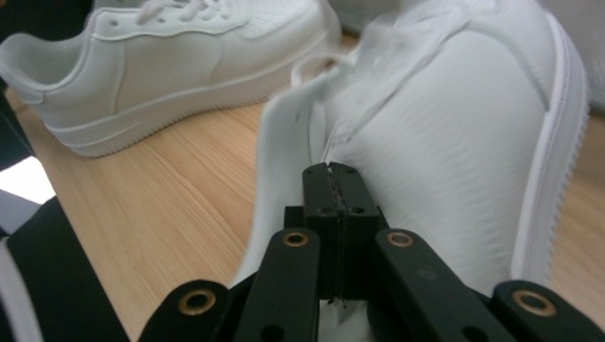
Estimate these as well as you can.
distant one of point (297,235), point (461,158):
point (461,158)
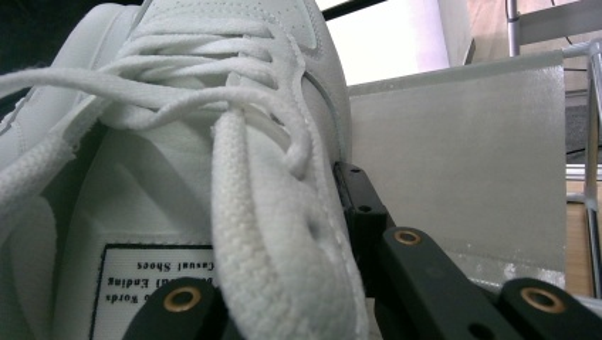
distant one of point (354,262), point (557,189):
point (557,189)
